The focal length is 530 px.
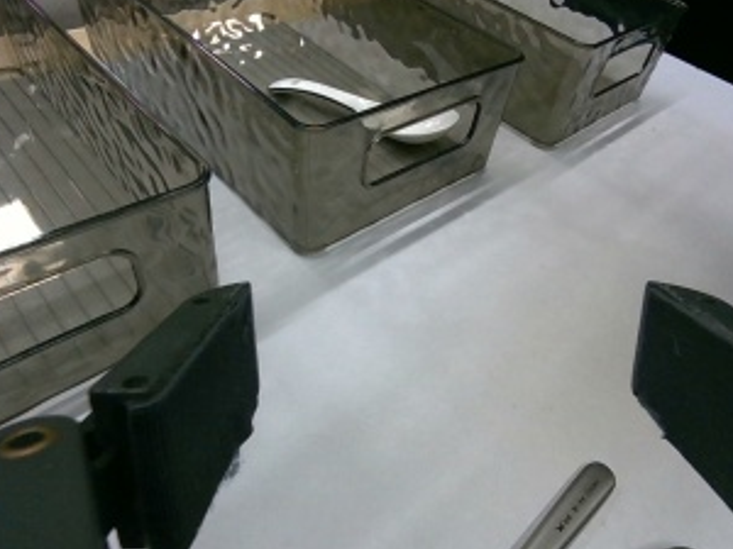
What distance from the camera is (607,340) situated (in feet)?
0.845

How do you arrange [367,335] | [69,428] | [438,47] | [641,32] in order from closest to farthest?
[69,428] → [367,335] → [438,47] → [641,32]

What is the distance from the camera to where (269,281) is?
26.3 centimetres

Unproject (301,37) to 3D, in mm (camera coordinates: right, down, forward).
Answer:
(-52, -193, 436)

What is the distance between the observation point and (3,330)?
22.6cm

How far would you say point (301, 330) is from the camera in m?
0.245

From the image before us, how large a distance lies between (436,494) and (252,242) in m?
0.153

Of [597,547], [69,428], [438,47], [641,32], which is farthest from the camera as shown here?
[641,32]

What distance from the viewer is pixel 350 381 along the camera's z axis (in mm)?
229

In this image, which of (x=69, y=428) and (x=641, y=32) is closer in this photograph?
(x=69, y=428)

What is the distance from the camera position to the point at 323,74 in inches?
15.77

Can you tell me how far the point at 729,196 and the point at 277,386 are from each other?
33.9 centimetres

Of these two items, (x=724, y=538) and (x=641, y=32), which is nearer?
(x=724, y=538)

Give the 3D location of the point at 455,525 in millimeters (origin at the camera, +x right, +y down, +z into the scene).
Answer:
(33, 93, 192)

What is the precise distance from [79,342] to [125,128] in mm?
100

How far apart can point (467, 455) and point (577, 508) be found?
46mm

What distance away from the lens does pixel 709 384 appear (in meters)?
0.077

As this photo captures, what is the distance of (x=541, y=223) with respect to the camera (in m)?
0.314

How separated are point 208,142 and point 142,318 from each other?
0.410 feet

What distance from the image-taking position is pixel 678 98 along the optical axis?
0.452m

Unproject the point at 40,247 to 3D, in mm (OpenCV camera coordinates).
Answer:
(-97, -8, 165)

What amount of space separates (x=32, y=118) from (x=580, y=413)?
0.344 meters

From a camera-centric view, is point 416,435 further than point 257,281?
No
